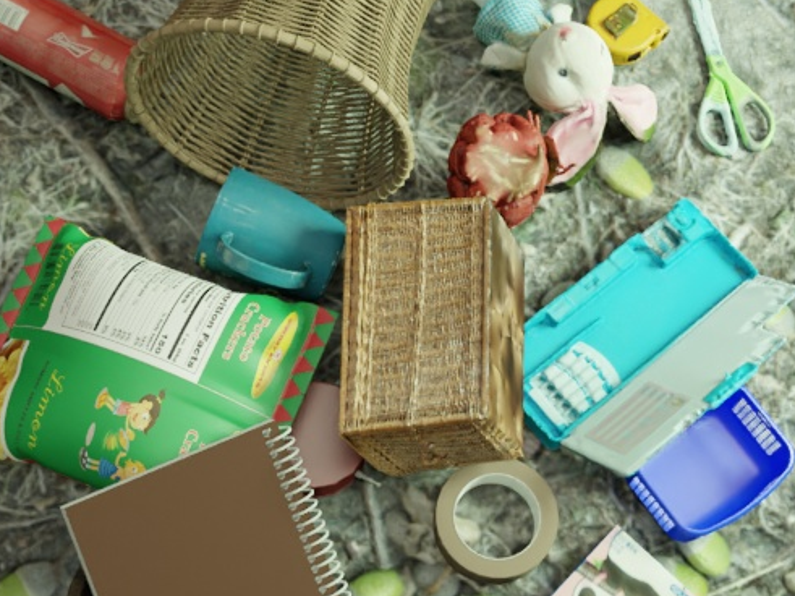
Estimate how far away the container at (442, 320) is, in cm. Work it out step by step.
Edge pixels: (431, 199), (431, 470)
Real size ≈ 20.4 cm
Apparent size = 470 - 199 = 271 px
Focal length ≈ 1490 px
Depth = focal length × real size / apparent size = 1490 × 20.4 / 271 = 112.2 cm
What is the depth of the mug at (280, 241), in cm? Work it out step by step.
Edge pixels: (209, 214), (337, 265)
Real size ≈ 10.7 cm
Apparent size = √((337 - 209)² + (265 - 214)²) = 138 px
Depth = focal length × real size / apparent size = 1490 × 10.7 / 138 = 115.5 cm
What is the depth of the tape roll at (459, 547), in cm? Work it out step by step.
Edge pixels: (434, 521), (559, 521)
Real size ≈ 9.5 cm
Apparent size = 559 - 434 = 125 px
Depth = focal length × real size / apparent size = 1490 × 9.5 / 125 = 113.2 cm
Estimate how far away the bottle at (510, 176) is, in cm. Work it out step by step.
Edge pixels: (529, 110), (485, 198)
Real size ≈ 7.8 cm
Apparent size = √((529 - 485)² + (198 - 110)²) = 98 px
Depth = focal length × real size / apparent size = 1490 × 7.8 / 98 = 118.6 cm
